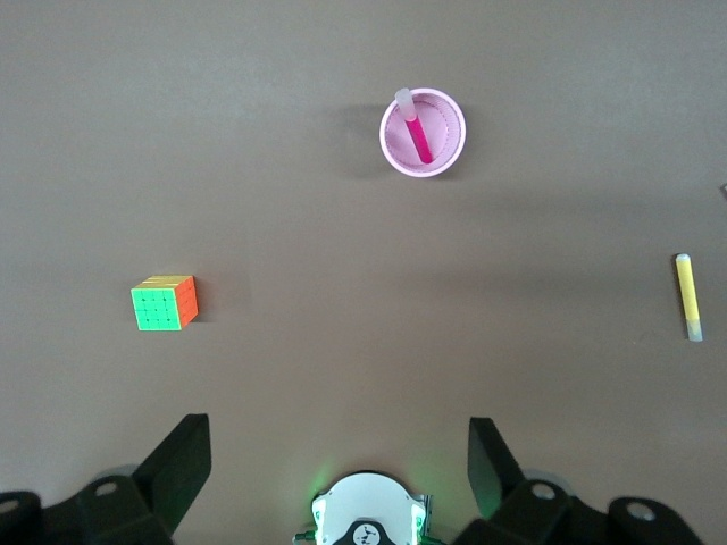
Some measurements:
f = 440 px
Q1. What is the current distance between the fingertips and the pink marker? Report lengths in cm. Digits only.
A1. 36.8

